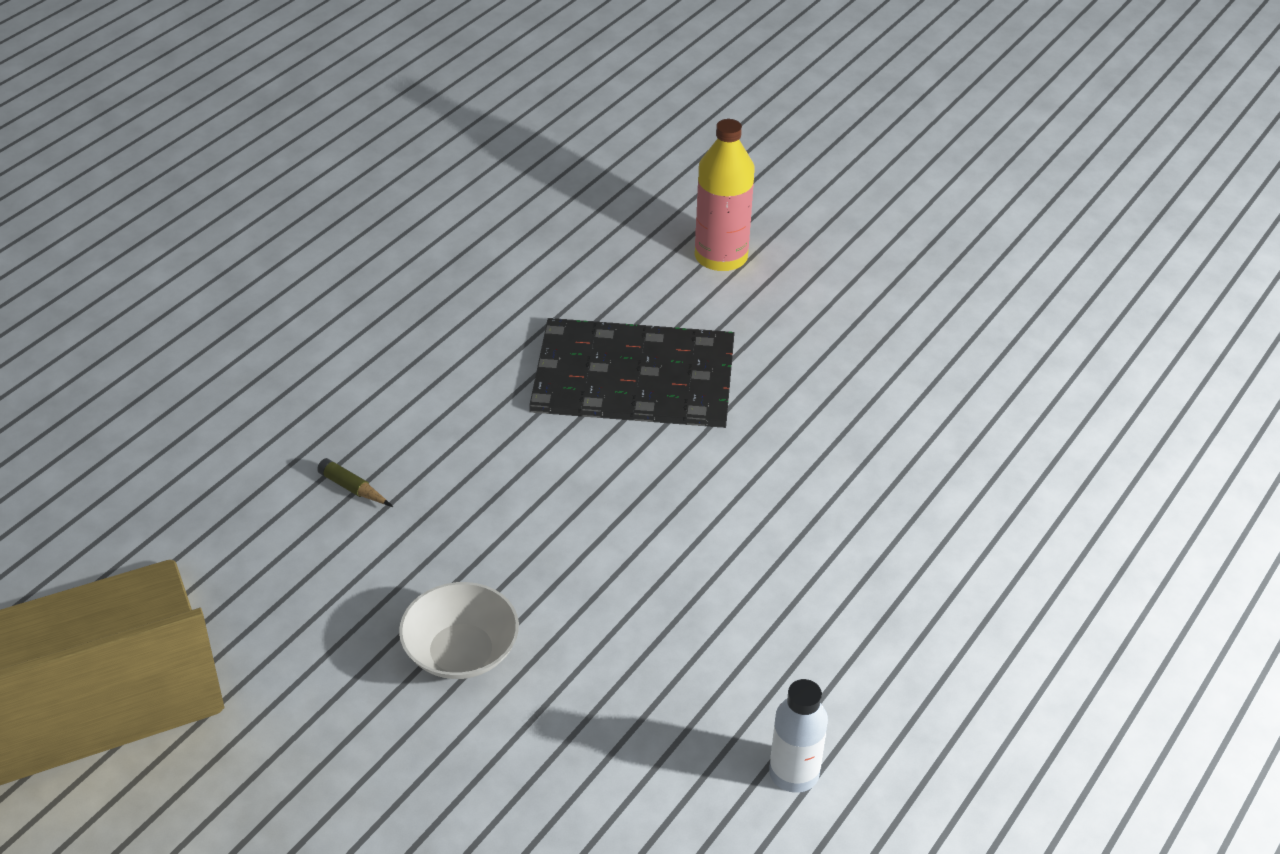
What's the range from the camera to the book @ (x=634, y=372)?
approximately 1.99 m
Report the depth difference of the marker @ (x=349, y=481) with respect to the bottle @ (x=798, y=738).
approximately 0.31 m
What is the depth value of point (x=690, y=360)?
approximately 2.01 m
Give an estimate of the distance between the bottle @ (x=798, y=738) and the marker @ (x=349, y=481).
approximately 0.59 m
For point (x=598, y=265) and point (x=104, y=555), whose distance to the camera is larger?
point (x=598, y=265)
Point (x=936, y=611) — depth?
approximately 1.75 m
